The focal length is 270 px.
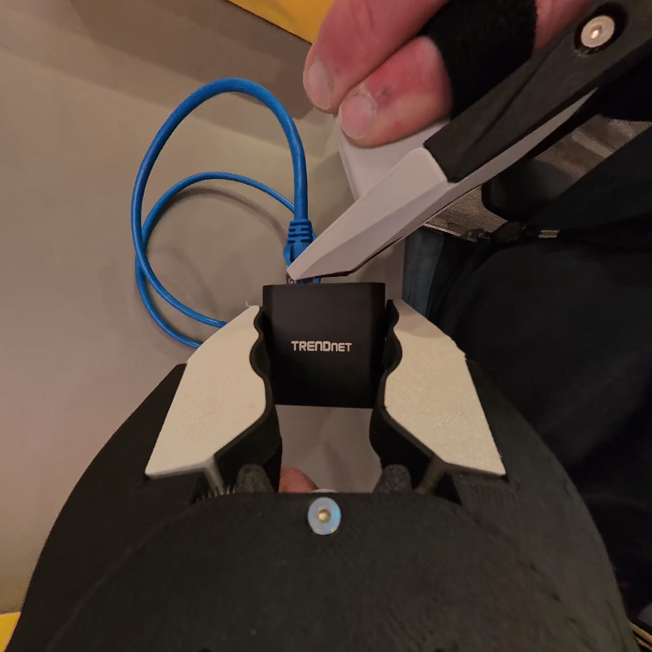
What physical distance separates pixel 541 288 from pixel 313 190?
242 mm

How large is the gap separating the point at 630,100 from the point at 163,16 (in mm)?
352

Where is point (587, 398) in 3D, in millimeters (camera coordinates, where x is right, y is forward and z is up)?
(205, 214, -57)

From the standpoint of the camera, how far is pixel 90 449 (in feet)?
0.716

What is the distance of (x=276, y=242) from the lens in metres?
0.280

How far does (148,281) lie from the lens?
23.6 centimetres

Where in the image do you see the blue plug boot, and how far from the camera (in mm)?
(298, 240), 120 mm

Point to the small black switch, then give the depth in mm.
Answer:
[323,349], 112 mm

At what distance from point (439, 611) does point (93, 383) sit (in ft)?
0.894

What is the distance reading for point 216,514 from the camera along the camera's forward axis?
4.9 centimetres

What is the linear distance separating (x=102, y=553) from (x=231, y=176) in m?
0.276

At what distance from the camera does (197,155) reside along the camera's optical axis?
9.95 inches

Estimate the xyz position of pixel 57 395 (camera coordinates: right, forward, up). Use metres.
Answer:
(-0.207, 0.211, -0.053)

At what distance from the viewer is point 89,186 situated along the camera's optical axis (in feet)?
0.728

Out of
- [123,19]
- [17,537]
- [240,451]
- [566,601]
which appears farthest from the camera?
[123,19]

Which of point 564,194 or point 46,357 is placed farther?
point 564,194

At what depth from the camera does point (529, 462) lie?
0.200 ft

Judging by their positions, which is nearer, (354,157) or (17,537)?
(354,157)

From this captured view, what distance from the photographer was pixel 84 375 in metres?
0.218
